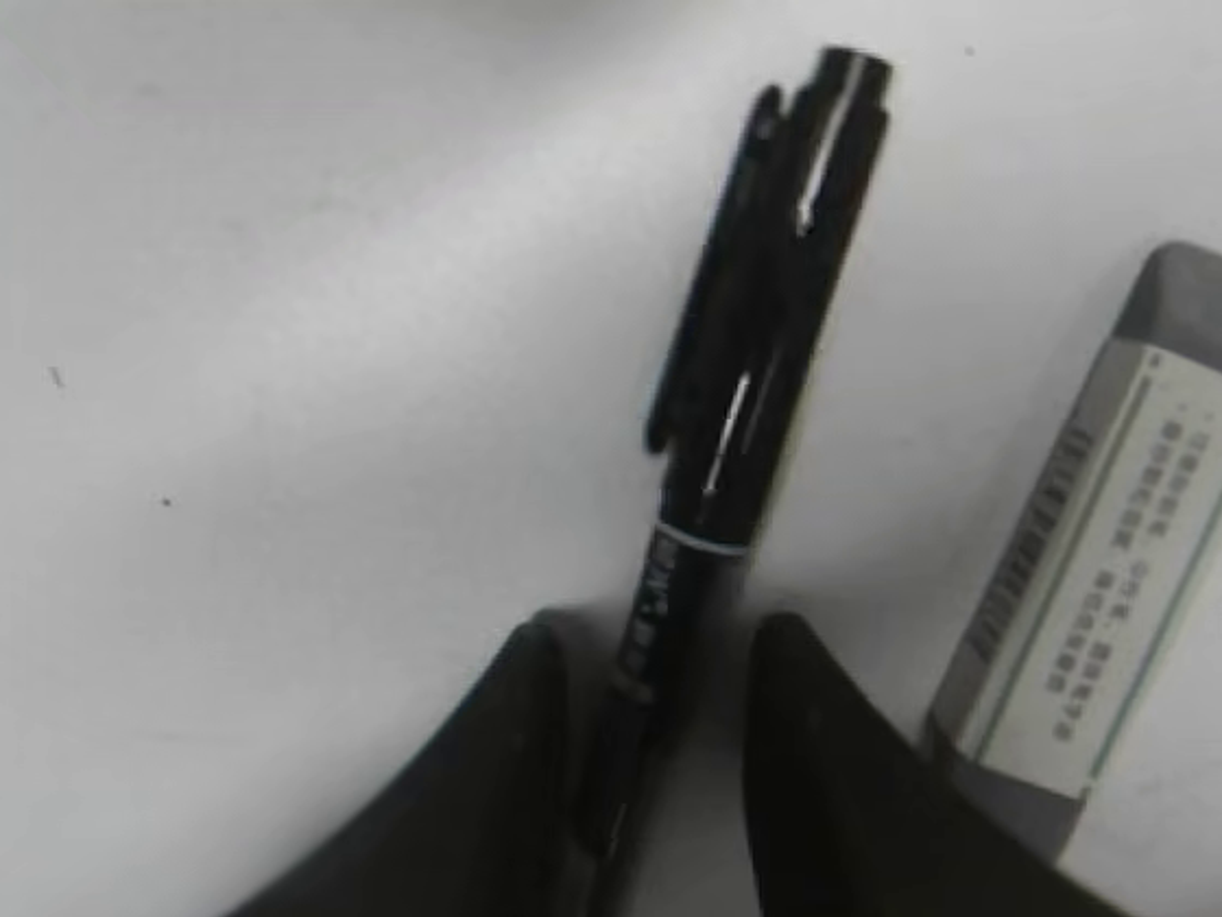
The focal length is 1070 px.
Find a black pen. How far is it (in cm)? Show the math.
Pixel: (786, 217)
Opposite edges: (587, 849), (838, 49)
Apparent span = √((838 − 587)² + (849 − 49)²) = 838 px
Real span ≈ 8.9 cm
Depth = focal length × real span / apparent span = 1070 × 8.9 / 838 = 11.4 cm
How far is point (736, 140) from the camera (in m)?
0.11
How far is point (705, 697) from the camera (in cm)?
12.3
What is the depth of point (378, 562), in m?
0.12
